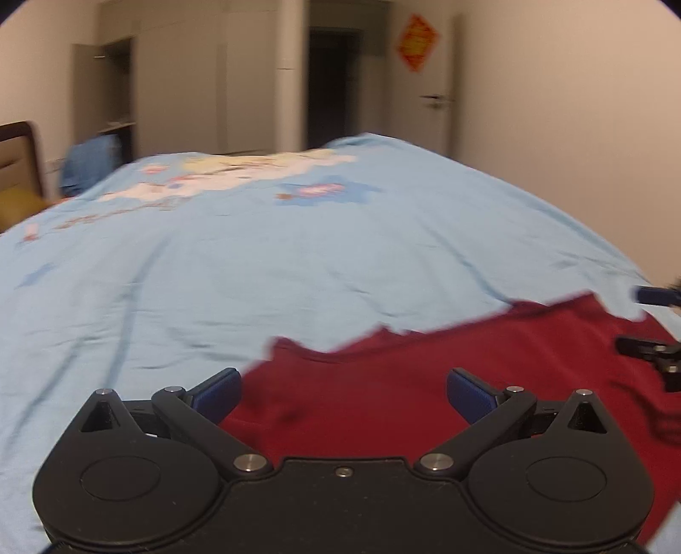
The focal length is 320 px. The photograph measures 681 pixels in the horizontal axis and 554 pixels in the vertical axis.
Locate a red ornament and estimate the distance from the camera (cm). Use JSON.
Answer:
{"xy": [417, 47], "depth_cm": 190.3}

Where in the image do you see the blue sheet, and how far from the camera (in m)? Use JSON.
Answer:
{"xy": [213, 276], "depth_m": 0.385}

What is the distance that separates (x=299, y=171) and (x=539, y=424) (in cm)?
100.6

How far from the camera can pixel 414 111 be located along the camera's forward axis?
219.9 cm

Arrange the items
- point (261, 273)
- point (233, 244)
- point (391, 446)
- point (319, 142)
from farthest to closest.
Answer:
point (319, 142) → point (233, 244) → point (261, 273) → point (391, 446)

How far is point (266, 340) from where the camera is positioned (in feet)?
0.956

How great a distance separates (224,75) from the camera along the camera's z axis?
2082 mm

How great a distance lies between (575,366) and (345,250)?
0.332 m

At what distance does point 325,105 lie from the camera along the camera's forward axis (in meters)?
3.731

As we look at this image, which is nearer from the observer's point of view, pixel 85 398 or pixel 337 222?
pixel 85 398

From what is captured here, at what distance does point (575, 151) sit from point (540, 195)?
15.81 inches

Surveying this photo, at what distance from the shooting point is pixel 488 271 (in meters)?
0.411

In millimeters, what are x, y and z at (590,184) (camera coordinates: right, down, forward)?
(1280, -577, 1224)

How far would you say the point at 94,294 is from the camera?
0.317 meters

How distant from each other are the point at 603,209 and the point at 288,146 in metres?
2.448

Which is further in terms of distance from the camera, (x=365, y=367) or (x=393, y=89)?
(x=393, y=89)

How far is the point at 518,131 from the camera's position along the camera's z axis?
5.460ft

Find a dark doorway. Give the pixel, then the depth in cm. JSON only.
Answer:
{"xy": [336, 85], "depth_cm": 363.3}

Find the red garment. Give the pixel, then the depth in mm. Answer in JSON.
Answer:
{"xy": [425, 383], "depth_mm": 230}

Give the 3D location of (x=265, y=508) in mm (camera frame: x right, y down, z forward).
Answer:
(-15, 40, 49)

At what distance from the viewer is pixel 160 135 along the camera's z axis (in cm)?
218.8
